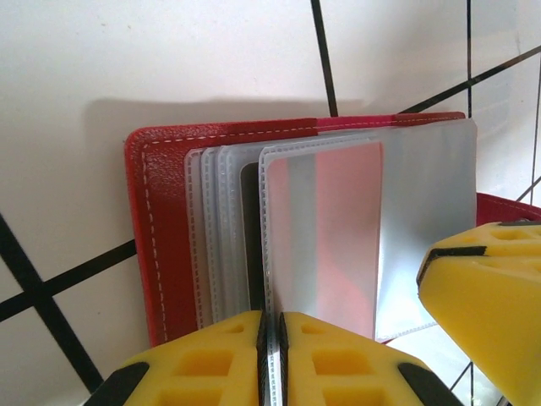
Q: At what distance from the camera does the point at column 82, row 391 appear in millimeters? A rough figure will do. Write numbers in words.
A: eighty-three millimetres
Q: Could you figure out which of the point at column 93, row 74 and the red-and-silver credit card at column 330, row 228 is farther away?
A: the red-and-silver credit card at column 330, row 228
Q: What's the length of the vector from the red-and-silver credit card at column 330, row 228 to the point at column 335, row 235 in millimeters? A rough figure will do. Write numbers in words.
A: three millimetres
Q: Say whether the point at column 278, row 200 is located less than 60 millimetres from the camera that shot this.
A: nope
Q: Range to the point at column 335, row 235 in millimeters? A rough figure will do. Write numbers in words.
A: one hundred four millimetres
